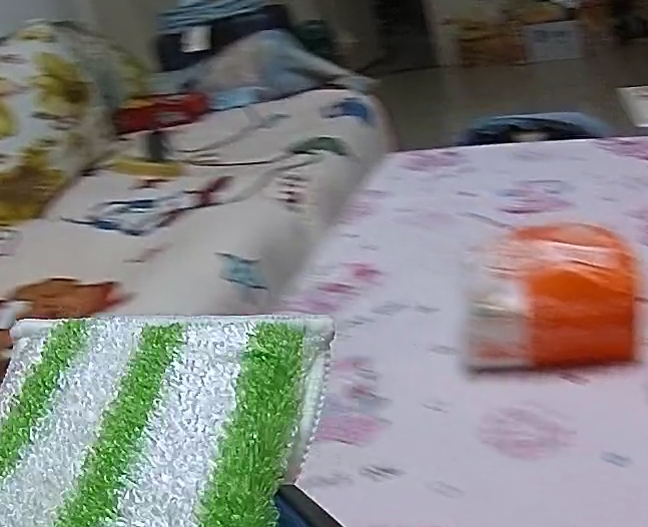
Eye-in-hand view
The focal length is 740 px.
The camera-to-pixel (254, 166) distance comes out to 4.3 feet.
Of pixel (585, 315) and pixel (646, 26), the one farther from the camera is pixel (646, 26).
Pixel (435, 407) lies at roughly 1.4 feet from the camera.
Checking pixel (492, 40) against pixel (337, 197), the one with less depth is pixel (337, 197).
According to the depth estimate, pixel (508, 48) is 12.0 feet from the camera.
